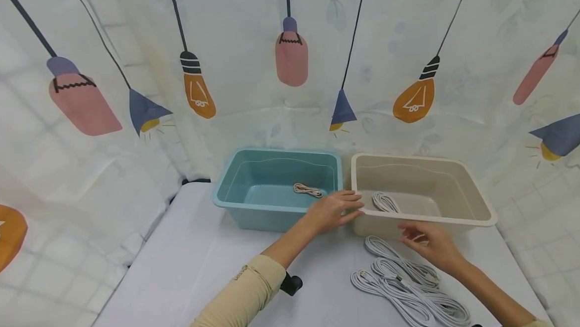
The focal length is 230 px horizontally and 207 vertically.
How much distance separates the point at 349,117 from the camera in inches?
22.89

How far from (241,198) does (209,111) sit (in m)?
0.326

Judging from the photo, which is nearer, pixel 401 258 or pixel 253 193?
pixel 401 258

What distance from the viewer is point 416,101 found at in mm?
525

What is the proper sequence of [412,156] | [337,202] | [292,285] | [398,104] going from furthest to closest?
1. [412,156]
2. [398,104]
3. [337,202]
4. [292,285]

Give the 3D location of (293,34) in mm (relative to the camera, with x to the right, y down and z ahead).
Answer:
(7, -296, 474)

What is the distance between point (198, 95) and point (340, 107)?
0.340 m

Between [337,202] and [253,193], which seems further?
[253,193]

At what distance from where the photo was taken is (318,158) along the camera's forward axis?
2.250ft

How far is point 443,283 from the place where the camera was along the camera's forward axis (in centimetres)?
54.7

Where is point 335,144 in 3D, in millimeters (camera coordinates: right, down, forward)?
(133, -62, 663)

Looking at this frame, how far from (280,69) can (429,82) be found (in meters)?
0.339

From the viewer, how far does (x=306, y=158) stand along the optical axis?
69.0 centimetres

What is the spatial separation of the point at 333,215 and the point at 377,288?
0.821 feet

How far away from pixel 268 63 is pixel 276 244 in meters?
0.421

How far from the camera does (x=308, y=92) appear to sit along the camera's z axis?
0.577m

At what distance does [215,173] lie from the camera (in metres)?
0.788

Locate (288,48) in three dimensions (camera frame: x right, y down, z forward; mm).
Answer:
(-2, -279, 498)

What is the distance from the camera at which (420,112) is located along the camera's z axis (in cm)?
55.2

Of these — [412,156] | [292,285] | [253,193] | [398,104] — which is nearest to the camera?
[292,285]

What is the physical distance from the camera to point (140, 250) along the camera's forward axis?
2.149 feet

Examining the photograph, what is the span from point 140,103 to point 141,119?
0.146 feet
